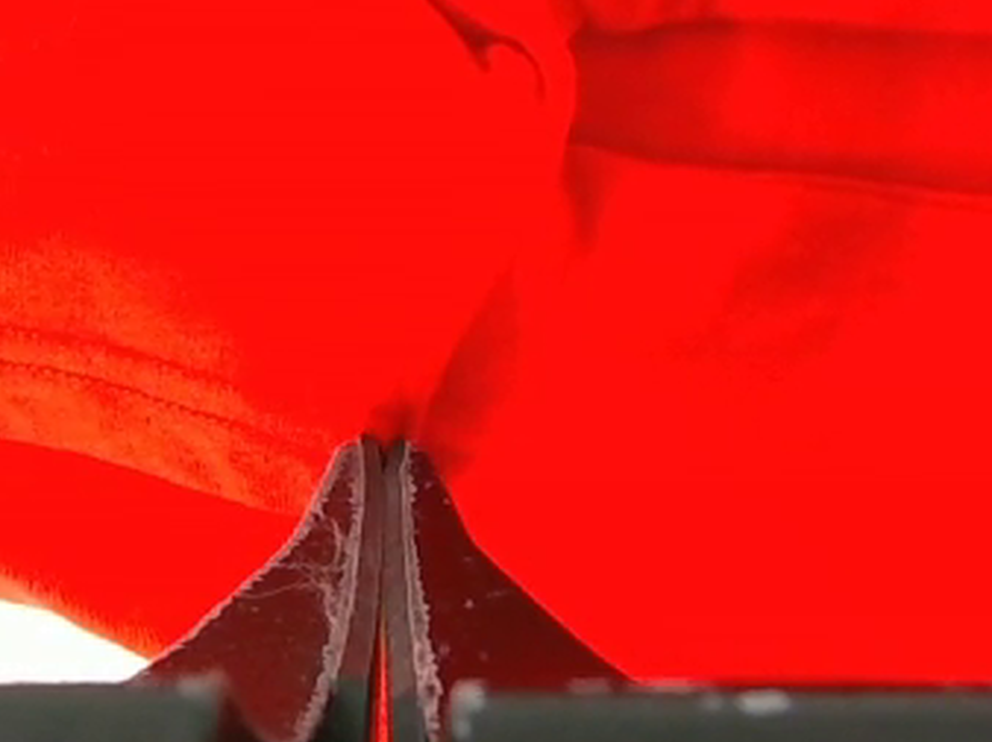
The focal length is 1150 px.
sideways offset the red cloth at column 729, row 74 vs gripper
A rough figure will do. From here, 4 centimeters to the right.
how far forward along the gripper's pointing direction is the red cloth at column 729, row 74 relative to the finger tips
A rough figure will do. Roughly 4 centimeters.
